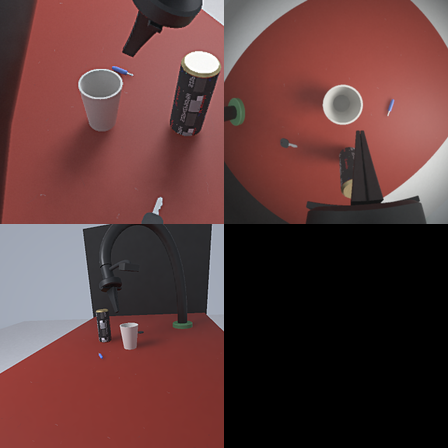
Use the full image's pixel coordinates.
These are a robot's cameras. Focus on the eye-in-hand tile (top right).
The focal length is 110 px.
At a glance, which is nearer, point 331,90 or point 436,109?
point 331,90

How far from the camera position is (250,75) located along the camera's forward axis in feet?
0.859

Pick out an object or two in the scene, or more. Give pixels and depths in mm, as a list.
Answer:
- plug [390, 107]: 256 mm
- cup [342, 104]: 262 mm
- can [346, 170]: 177 mm
- key [286, 143]: 277 mm

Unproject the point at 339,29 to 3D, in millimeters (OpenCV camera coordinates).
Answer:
(1, -226, 244)

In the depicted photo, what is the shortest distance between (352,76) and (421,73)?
0.223 m

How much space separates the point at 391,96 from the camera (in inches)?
10.27

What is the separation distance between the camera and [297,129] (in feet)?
0.903

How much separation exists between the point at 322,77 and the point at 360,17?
220 millimetres

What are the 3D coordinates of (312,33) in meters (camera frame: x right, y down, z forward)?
(-0.072, -0.214, 0.247)

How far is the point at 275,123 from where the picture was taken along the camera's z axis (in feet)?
0.903

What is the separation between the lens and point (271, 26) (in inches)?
9.58

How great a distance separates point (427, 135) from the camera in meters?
0.271

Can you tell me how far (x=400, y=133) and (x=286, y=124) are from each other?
314 mm

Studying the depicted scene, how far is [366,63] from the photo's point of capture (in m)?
0.253

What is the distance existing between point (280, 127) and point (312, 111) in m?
0.107

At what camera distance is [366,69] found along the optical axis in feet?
0.837

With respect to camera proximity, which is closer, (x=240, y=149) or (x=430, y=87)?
(x=430, y=87)
